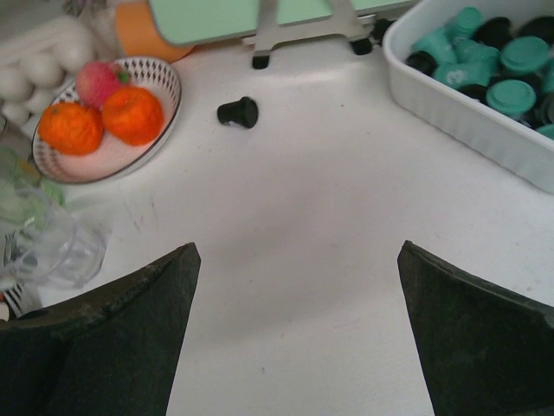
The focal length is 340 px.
**Can you work out the 3D position of the toppled black capsule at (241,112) relative to the camera? Please use x right, y down, z forward and give the numbers in millimeters.**
(-41, -109, 381)

